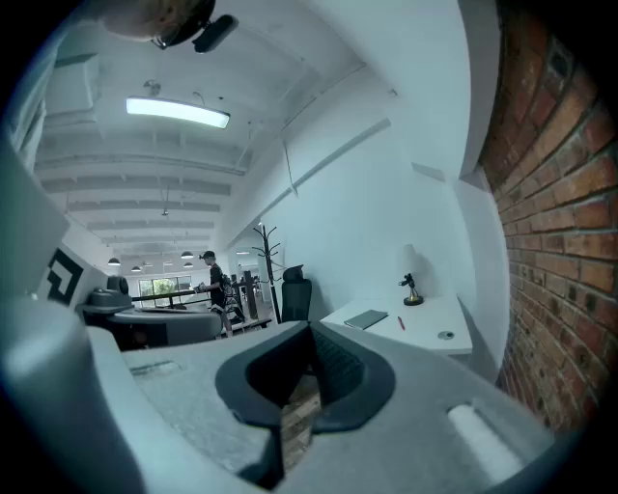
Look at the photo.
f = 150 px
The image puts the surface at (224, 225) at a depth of 14.3 ft.
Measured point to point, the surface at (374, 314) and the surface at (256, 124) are 9.1 ft apart.
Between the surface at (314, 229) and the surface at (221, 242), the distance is 14.2 ft.
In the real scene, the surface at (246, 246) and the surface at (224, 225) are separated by 5.0 ft, point to point.
